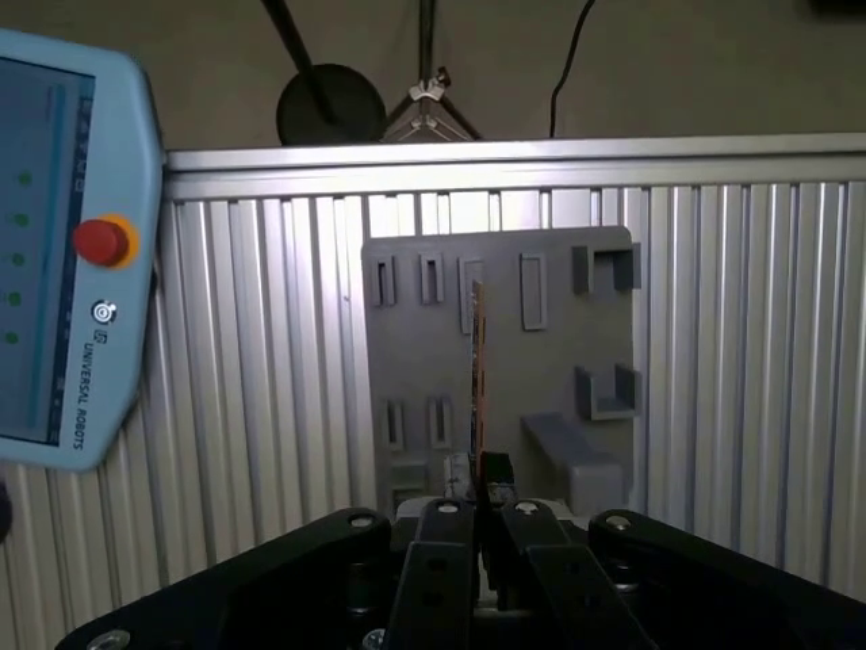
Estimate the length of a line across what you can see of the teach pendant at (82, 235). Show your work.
Real size: about 29.2 cm
Endpoints: (82, 45), (82, 470)
Size in the image = 470 - 45 = 425 px
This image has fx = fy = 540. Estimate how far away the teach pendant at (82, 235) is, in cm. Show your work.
Depth = focal length * real size / size in the image = 540 * 29.2 / 425 = 37.1 cm
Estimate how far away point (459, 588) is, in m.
0.085
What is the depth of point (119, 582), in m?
0.432
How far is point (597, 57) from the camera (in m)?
1.159
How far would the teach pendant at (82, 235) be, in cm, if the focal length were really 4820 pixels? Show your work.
Depth = focal length * real size / size in the image = 4820 * 29.2 / 425 = 331.2 cm
